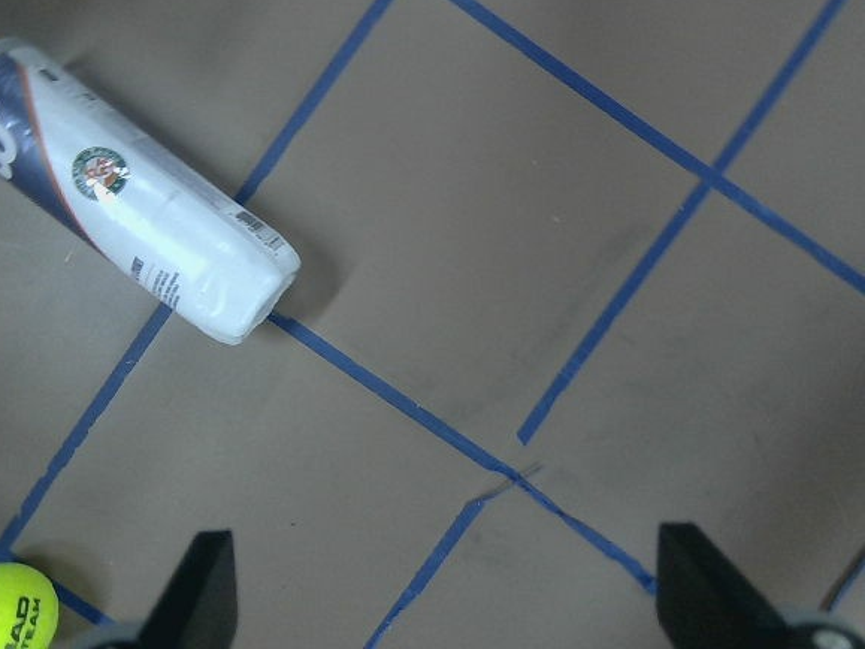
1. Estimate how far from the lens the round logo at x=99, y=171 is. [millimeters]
That's 384 mm.
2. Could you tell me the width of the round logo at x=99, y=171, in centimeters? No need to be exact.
I'd say 3 cm.
